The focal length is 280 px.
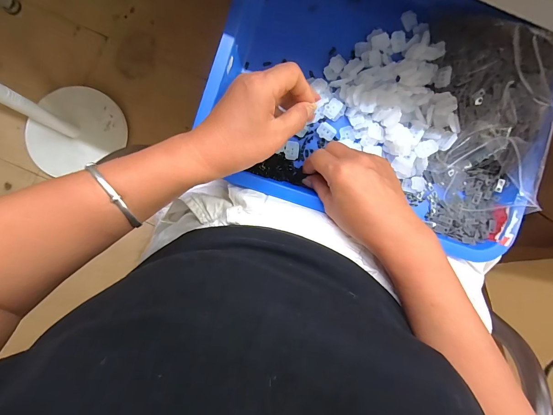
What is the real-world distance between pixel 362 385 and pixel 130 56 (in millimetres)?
1088

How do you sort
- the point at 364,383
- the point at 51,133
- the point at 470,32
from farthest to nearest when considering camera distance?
the point at 51,133 → the point at 470,32 → the point at 364,383

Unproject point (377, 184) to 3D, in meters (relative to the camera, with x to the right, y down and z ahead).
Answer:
(0.092, -0.021, 0.252)

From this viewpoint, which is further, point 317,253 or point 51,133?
point 51,133

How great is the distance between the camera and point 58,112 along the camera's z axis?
832 mm

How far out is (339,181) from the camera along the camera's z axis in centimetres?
25.7

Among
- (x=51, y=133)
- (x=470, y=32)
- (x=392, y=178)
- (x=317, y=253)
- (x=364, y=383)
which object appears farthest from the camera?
(x=51, y=133)

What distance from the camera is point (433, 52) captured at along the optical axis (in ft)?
1.042

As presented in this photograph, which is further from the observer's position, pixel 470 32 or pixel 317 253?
pixel 470 32

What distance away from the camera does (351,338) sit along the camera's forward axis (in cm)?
16.7

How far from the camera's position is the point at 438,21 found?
32.8 cm

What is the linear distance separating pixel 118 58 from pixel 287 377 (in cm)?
108.2

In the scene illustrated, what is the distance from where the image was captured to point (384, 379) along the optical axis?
15.5cm

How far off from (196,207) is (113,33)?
3.104 ft

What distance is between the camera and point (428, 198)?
0.344 meters

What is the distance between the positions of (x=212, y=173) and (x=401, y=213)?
0.168 m

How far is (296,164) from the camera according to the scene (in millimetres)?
339

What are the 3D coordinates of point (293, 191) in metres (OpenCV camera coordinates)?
(0.020, -0.018, 0.319)

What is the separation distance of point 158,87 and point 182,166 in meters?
0.834

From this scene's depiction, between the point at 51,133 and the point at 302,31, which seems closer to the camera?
the point at 302,31

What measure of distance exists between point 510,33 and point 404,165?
0.176 m

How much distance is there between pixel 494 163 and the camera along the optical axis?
0.330 meters

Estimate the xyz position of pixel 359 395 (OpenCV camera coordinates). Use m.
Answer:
(0.045, 0.103, 0.152)
